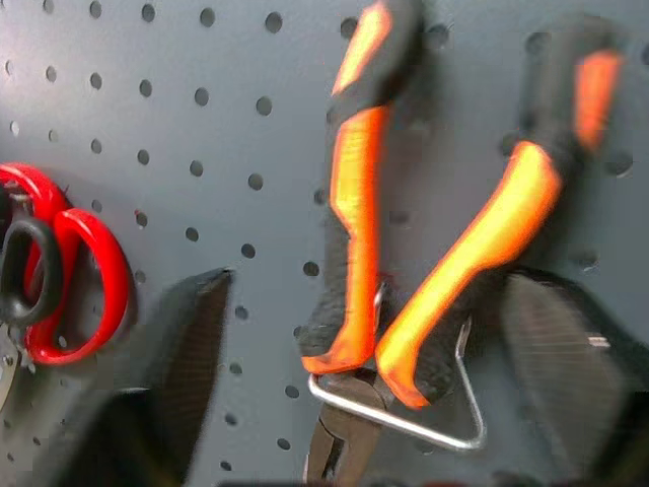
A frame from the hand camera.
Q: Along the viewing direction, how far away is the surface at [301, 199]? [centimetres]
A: 13.7
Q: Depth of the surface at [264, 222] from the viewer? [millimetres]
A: 145
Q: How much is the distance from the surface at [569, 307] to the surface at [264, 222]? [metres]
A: 0.099
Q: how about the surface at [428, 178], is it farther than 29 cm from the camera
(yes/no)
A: no
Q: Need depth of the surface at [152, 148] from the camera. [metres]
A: 0.157
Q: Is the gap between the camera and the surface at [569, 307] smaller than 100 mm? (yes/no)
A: yes
